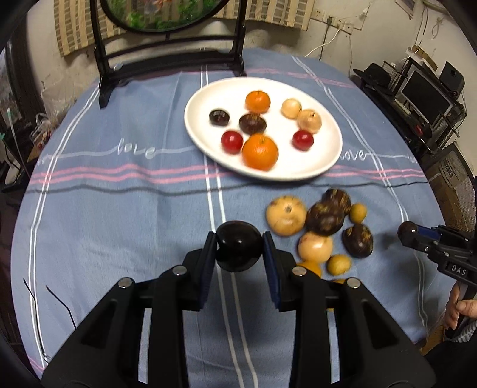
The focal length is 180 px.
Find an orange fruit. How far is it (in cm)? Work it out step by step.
Location: (261, 150)
Opposite edges: (244, 144), (276, 160)
Apparent size = sqrt((276 - 244)^2 + (160 - 144)^2) = 36 px
Actual size ≈ 4.4 cm
Distance = focal length * actual size / apparent size = 180 * 4.4 / 36 = 22.0 cm
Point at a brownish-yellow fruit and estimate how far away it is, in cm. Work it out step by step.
Location: (285, 213)
Opposite edges: (282, 196), (291, 235)
Apparent size = sqrt((291 - 282)^2 + (235 - 196)^2) = 40 px
Actual size ≈ 4.3 cm
Distance = focal length * actual size / apparent size = 180 * 4.3 / 40 = 19.4 cm
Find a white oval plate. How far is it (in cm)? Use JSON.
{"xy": [226, 95], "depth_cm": 31.4}
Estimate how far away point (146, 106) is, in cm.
29.7
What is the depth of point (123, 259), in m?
0.162
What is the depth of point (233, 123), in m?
0.286
